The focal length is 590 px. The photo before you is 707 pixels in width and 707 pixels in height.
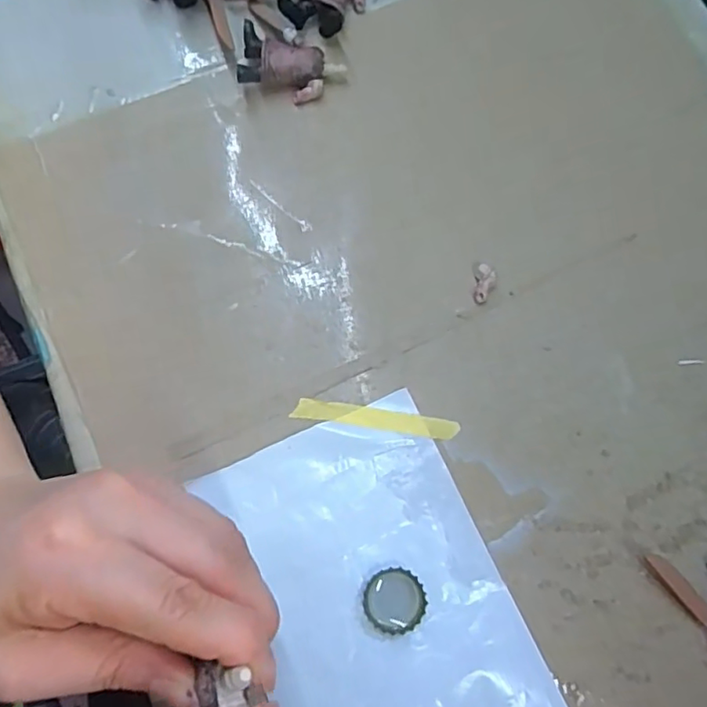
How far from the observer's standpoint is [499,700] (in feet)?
0.879

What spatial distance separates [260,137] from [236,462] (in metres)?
0.184

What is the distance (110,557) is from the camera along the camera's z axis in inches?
6.68

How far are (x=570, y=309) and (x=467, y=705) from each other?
0.655 feet

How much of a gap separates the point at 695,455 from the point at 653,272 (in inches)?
3.87

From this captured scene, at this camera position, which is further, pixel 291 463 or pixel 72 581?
pixel 291 463

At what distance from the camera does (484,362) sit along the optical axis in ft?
0.994

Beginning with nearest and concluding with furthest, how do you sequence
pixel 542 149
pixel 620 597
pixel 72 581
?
pixel 72 581
pixel 620 597
pixel 542 149

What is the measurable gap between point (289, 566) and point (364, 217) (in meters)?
0.186

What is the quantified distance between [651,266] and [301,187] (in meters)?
0.197

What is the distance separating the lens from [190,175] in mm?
327

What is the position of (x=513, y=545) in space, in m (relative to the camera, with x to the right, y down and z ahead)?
(0.077, 0.093, 0.282)

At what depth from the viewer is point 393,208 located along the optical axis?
1.066 ft

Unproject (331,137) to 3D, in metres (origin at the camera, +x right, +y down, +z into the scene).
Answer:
(-0.012, -0.123, 0.335)

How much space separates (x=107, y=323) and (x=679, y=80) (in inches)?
13.65

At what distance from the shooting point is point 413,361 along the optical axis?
0.991 feet

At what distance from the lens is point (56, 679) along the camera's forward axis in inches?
7.09

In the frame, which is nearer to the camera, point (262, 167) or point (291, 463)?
point (291, 463)

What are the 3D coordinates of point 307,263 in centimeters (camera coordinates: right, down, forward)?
(-2.5, -4.9, 31.7)

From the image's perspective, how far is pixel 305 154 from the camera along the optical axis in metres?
0.334

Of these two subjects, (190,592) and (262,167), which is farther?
(262,167)

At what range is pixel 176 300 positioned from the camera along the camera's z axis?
310 millimetres

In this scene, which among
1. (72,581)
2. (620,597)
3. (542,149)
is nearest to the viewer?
(72,581)
